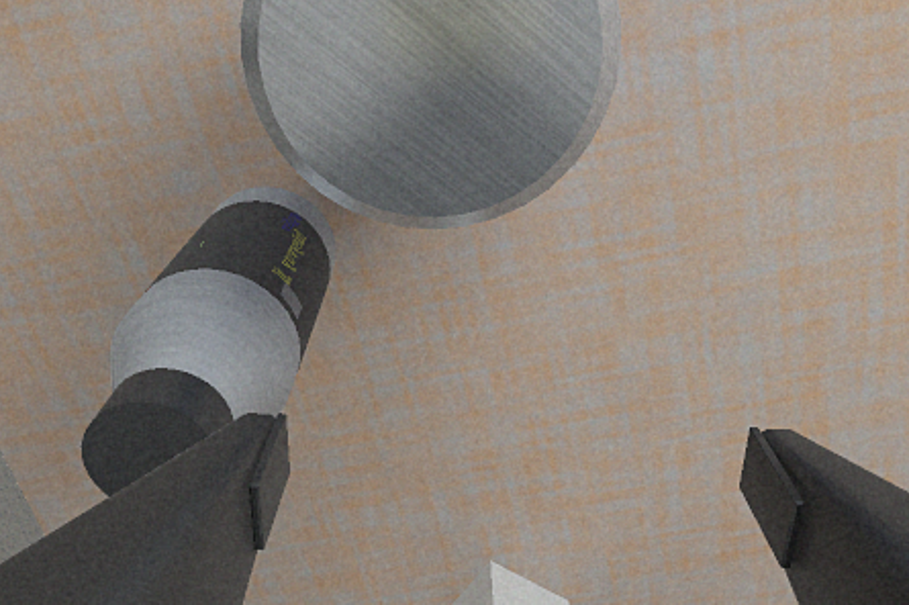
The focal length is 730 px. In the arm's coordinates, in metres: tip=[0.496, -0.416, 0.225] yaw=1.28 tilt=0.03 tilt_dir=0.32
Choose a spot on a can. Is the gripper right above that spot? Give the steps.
Can: pixel (429, 35)
Spot straight below the gripper: (480, 171)
Error right in the image ≈ -0.015 m
Error up in the image ≈ 0.062 m
Image right, in the arm's axes = (cos(yaw), sin(yaw)) = (cos(1.28), sin(1.28)) = (0.287, 0.958)
Image up, in the arm's axes = (-sin(yaw), cos(yaw)) = (-0.958, 0.287)
Move = error right × image right + error up × image up = -0.015 × (0.287, 0.958) + 0.062 × (-0.958, 0.287) = (-0.064, 0.003) m
Target = tip + move = (0.496, -0.416) + (-0.064, 0.003) = (0.432, -0.413) m
Distance to move = √((-0.064)² + 0.003²) = 0.064 m
Lined up (within 0.02 m)? 0.064 ≥ 0.02, so no
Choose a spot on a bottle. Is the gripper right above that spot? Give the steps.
Bottle: pixel (213, 334)
Spot straight below the gripper: (480, 171)
Error right in the image ≈ -0.068 m
Error up in the image ≈ -0.013 m
Image right, in the arm's axes = (cos(yaw), sin(yaw)) = (cos(1.28), sin(1.28)) = (0.287, 0.958)
Image up, in the arm's axes = (-sin(yaw), cos(yaw)) = (-0.958, 0.287)
Move = error right × image right + error up × image up = -0.068 × (0.287, 0.958) + (-0.013) × (-0.958, 0.287) = (-0.007, -0.069) m
Target = tip + move = (0.496, -0.416) + (-0.007, -0.069) = (0.489, -0.485) m
Distance to move = √((-0.007)² + (-0.069)²) = 0.069 m
Lined up (within 0.02 m)? 0.069 ≥ 0.02, so no
